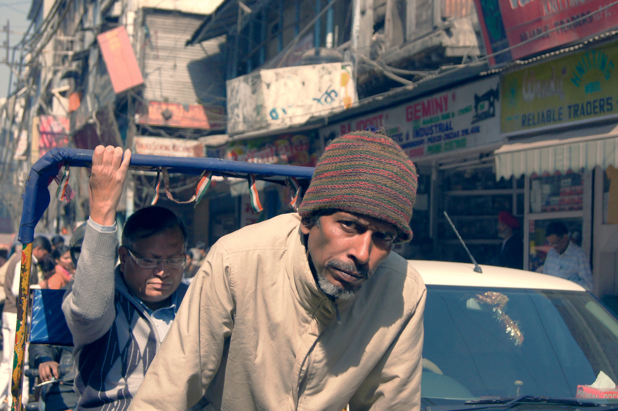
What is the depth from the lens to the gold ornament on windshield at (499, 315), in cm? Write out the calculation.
Edge pixels: (476, 294), (520, 344)
True size across the view ~ 35.4 cm
Apparent size = sqrt((520 - 476)**2 + (344 - 294)**2) = 67 px
Focal length ~ 550 px
Distance from the camera = focal length * true size / apparent size = 550 * 35.4 / 67 = 290.6 cm
